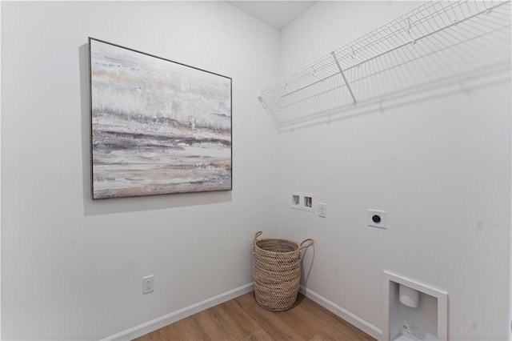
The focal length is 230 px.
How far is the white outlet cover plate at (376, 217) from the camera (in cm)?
150.4
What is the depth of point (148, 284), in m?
1.558
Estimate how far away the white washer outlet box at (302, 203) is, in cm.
200.6
